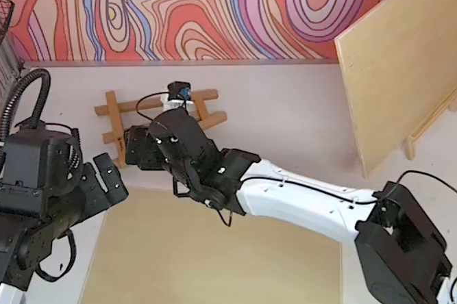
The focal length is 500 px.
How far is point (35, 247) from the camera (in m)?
0.476
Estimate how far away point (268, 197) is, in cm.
62.8
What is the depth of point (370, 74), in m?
0.848
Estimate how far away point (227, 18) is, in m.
1.171
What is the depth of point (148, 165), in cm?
79.9
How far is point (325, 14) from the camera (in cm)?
117.0
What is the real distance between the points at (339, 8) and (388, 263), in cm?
74.6
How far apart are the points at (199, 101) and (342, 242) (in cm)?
60.3
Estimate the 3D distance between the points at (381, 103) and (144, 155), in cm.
40.0
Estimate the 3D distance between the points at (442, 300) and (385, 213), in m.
0.116
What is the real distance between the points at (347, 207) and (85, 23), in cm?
83.2
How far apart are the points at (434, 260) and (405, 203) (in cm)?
8.1
